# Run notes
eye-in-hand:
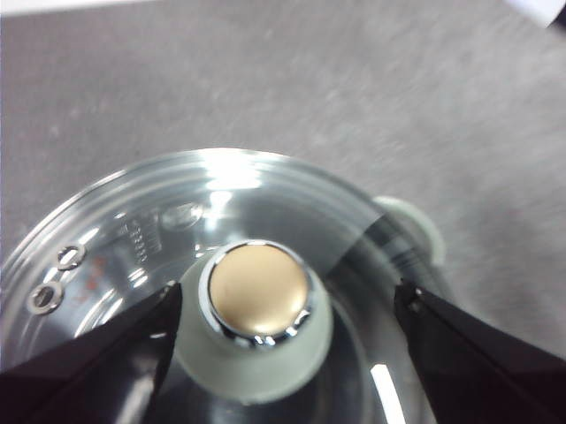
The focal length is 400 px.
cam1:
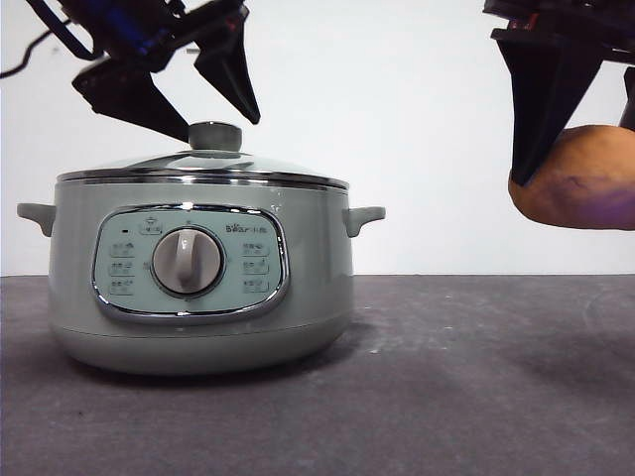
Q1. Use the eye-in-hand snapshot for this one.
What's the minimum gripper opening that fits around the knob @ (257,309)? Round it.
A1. About 4 cm, judging by the image.

